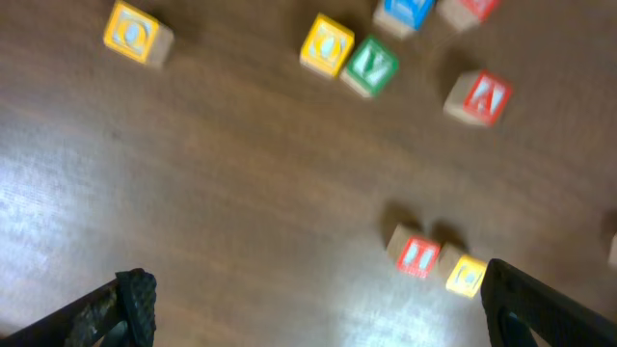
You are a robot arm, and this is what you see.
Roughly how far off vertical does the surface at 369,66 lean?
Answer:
about 88°
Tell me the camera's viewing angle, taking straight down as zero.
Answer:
about 12°
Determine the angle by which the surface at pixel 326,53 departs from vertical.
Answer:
about 89°
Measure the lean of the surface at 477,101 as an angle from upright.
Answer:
about 89°
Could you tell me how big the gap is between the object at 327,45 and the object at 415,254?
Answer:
about 6 inches
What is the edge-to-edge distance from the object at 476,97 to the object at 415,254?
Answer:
about 4 inches
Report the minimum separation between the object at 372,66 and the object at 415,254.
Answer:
about 5 inches
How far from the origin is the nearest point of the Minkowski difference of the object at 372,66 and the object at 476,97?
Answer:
about 2 inches
